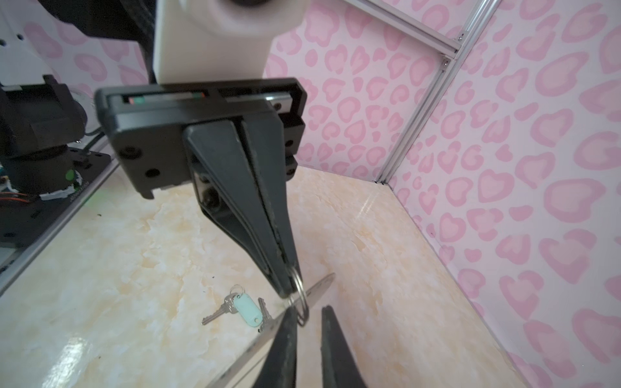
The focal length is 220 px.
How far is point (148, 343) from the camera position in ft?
0.780

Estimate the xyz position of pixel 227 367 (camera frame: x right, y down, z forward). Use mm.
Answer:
(-92, 181, 245)

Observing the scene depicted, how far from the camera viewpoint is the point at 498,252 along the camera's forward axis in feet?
1.481

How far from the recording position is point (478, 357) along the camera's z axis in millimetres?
363

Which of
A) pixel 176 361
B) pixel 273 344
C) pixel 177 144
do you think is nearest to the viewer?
pixel 273 344

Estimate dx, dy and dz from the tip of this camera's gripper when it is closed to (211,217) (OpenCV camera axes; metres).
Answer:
(-0.058, -0.038, 0.034)

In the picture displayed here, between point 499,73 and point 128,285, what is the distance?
0.800 metres

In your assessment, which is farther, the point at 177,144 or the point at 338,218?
the point at 338,218

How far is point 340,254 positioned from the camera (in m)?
0.432

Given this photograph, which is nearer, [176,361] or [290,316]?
[290,316]

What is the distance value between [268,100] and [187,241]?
0.985 feet

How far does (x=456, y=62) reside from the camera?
591 mm

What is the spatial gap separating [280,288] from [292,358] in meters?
0.031

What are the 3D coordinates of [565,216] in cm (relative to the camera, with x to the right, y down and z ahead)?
(44.1, 3.5, 37.2)

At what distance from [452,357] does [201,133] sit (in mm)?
462

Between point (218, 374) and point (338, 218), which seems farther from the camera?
point (338, 218)

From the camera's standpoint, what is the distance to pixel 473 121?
0.545 meters

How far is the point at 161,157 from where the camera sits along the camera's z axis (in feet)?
0.329

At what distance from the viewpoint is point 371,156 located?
766 millimetres

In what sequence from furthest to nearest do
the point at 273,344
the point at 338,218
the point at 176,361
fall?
the point at 338,218 > the point at 176,361 > the point at 273,344

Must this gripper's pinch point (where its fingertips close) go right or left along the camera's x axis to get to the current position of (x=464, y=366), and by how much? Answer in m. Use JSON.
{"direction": "right", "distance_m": 0.247}

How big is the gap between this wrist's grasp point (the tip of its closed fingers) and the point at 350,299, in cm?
29.9

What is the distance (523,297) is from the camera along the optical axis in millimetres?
404

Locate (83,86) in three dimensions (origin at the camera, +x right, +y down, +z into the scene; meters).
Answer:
(-0.543, -0.244, 0.523)

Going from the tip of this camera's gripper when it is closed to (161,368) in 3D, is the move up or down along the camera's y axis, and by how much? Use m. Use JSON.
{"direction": "down", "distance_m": 0.118}

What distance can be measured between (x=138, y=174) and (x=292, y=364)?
101 mm

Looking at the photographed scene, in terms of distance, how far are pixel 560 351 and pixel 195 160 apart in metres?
0.584
